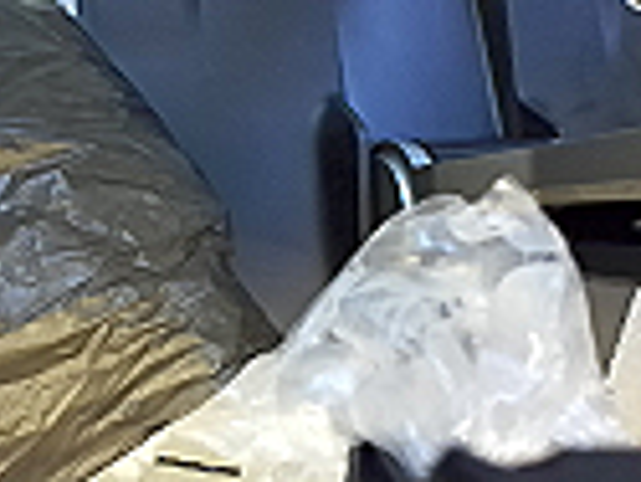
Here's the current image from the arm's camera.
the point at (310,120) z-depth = 42.0 centimeters
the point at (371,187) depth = 38.8 centimeters
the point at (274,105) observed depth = 41.4 centimeters
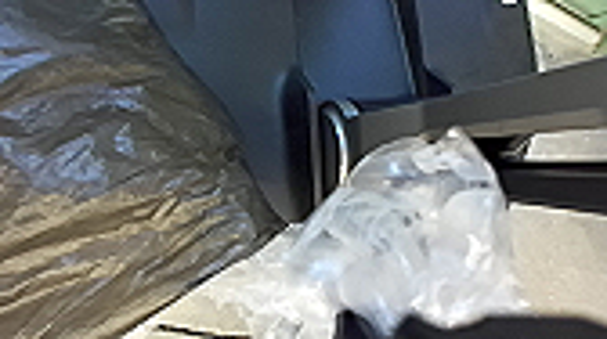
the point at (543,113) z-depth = 18.2 centimeters
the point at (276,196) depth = 38.4 centimeters
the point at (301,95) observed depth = 41.1 centimeters
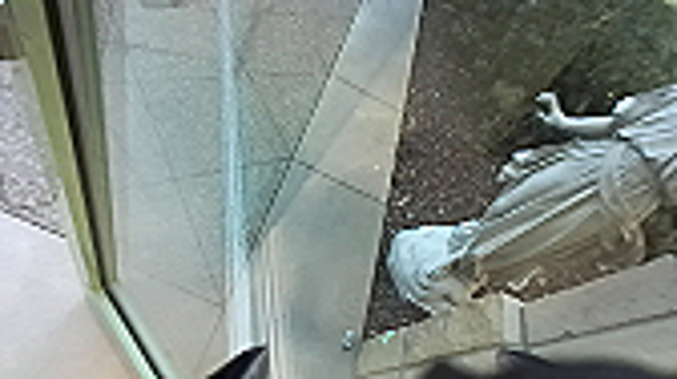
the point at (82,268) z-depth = 97.1 centimeters
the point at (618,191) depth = 80.1 centimeters
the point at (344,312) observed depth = 132.2 centimeters
